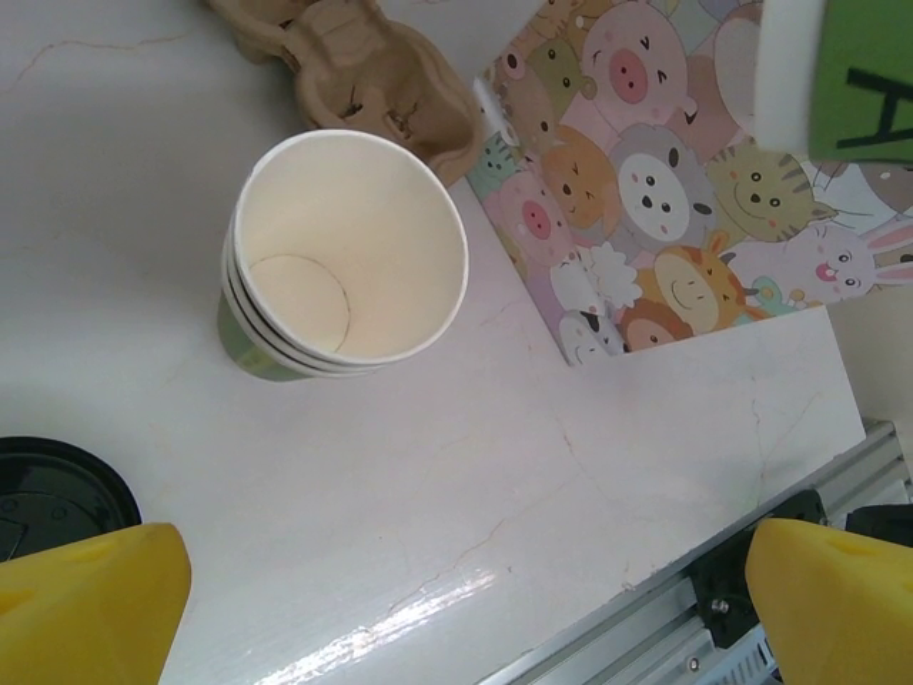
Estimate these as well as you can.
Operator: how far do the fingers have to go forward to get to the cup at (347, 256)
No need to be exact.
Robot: 0.21 meters
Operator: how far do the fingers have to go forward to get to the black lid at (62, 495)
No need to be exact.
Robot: 0.11 meters
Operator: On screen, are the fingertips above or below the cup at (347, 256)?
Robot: below
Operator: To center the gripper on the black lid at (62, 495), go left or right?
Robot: left
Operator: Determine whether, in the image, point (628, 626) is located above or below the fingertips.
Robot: below
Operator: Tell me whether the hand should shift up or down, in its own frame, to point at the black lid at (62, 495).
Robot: down
